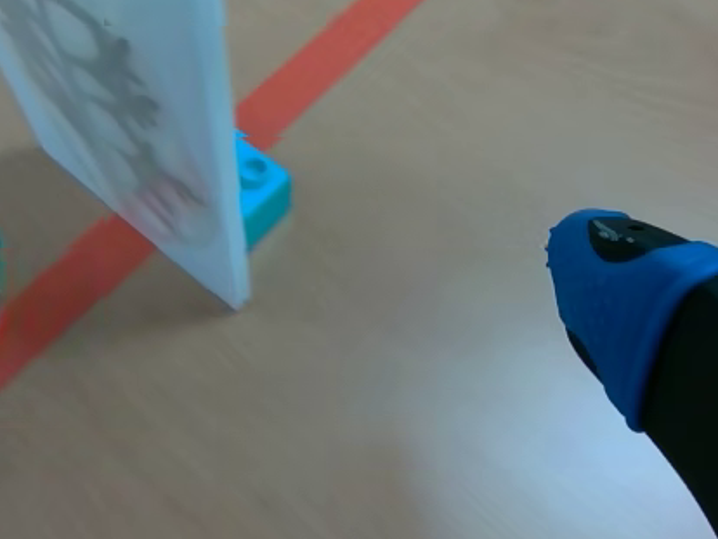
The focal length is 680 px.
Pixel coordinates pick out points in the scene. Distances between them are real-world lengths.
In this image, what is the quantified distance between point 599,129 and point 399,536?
148 millimetres

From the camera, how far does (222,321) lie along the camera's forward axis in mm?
200

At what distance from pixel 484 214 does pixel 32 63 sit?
0.138 metres

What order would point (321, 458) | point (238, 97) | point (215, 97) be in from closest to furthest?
point (215, 97) → point (321, 458) → point (238, 97)

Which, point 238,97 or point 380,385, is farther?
point 238,97

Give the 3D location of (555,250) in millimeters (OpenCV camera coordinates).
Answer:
(31, -3, 108)

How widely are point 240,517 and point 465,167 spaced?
12.7cm

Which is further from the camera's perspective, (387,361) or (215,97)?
(387,361)

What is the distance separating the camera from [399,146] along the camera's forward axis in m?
0.227

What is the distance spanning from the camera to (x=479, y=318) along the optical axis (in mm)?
203

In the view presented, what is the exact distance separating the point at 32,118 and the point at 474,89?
14.8cm

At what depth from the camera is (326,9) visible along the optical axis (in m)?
0.252

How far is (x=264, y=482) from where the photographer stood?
0.598 feet

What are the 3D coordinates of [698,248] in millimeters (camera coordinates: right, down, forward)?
(43, -3, 87)

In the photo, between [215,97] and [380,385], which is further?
[380,385]

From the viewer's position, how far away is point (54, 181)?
0.713ft

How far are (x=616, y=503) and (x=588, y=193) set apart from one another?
95mm

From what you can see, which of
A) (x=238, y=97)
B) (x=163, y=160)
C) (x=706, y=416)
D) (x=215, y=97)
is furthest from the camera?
(x=238, y=97)

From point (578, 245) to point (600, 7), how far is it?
0.629 feet

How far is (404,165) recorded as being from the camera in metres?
0.224

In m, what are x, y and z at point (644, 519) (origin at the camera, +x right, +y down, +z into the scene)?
(0.074, 0.064, 0.182)

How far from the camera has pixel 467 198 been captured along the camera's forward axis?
21.9cm

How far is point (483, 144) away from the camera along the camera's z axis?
22.9 centimetres
